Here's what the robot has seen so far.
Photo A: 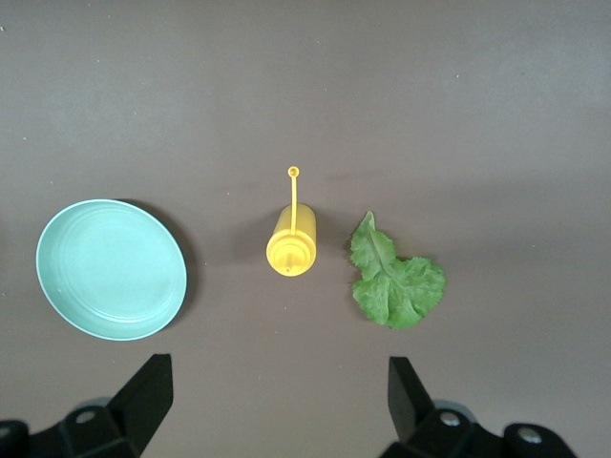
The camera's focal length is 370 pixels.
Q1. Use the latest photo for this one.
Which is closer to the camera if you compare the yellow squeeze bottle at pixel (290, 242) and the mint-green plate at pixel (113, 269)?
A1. Closer: the yellow squeeze bottle

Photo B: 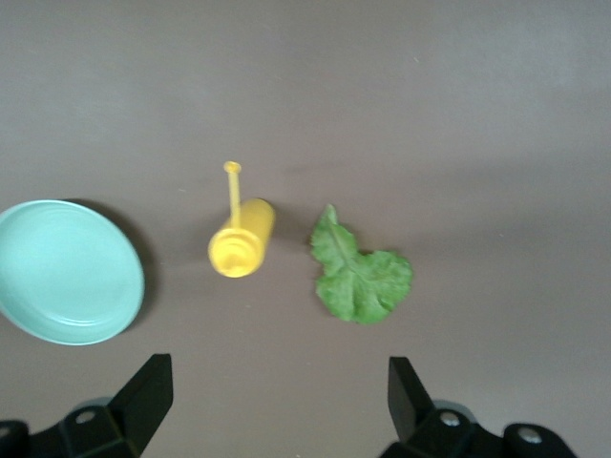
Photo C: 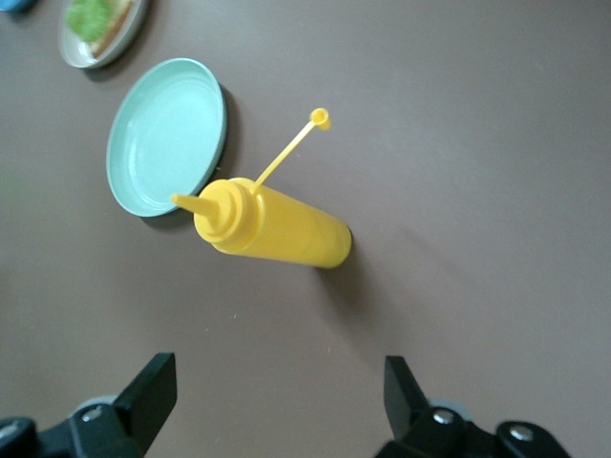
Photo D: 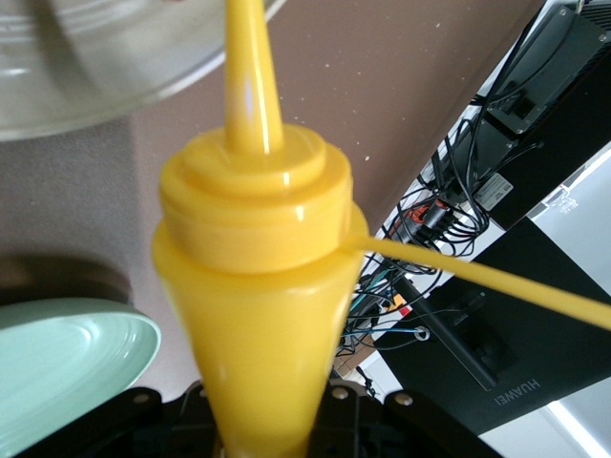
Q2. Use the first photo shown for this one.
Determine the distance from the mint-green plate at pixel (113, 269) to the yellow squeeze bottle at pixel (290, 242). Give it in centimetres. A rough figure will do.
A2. 30 cm

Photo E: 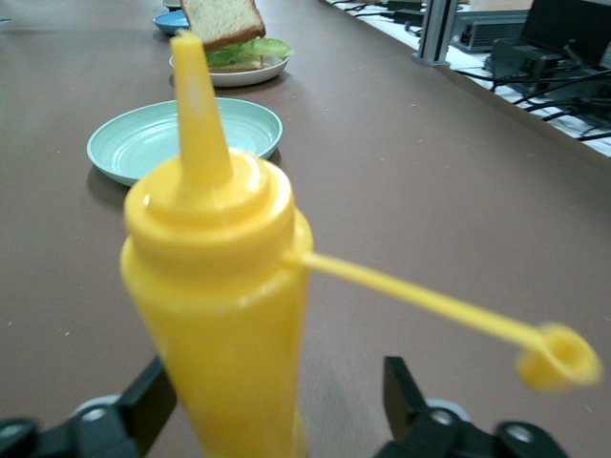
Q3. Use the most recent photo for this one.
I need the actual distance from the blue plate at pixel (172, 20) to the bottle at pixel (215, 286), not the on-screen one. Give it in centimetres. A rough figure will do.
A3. Just about 104 cm.

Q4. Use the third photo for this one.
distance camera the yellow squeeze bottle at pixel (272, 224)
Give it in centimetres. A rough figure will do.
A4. That's 22 cm.

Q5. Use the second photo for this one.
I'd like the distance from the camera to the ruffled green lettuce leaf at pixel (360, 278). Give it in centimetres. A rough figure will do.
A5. The depth is 48 cm.

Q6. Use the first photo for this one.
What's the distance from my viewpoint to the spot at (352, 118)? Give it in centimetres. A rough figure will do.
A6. About 45 cm.

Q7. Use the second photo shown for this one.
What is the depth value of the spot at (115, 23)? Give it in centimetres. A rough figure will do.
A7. Roughly 41 cm from the viewpoint.

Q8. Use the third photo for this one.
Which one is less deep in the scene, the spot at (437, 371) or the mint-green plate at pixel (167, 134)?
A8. Pretty sure it's the spot at (437, 371).

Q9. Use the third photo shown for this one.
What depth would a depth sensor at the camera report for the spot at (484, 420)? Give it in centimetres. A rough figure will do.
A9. Looks like 26 cm.

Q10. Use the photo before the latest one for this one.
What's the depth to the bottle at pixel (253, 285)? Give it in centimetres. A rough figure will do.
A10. Its depth is about 8 cm.

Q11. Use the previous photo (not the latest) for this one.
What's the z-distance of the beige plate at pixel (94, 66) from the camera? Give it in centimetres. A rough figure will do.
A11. About 12 cm.

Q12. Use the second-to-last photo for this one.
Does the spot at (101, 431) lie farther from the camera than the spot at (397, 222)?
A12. No

